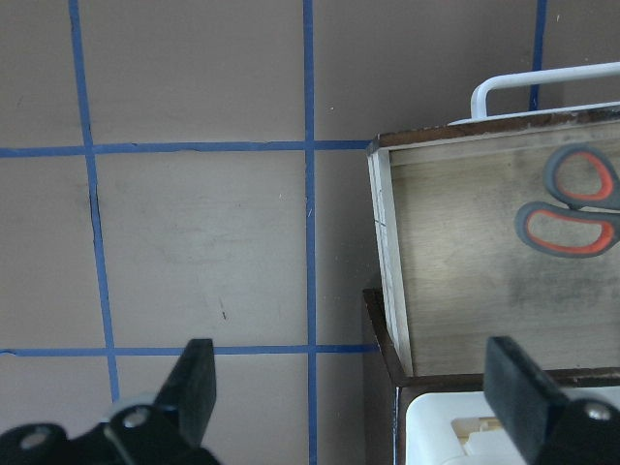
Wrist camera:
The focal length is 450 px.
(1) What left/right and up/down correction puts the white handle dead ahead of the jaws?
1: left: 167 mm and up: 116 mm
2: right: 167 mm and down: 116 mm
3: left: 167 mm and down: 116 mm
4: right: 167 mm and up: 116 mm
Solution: 4
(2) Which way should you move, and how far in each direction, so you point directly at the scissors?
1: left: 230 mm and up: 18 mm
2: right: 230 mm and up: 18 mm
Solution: 2
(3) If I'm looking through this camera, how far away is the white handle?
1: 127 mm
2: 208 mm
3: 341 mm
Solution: 3
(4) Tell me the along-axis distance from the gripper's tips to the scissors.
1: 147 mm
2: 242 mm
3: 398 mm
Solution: 2
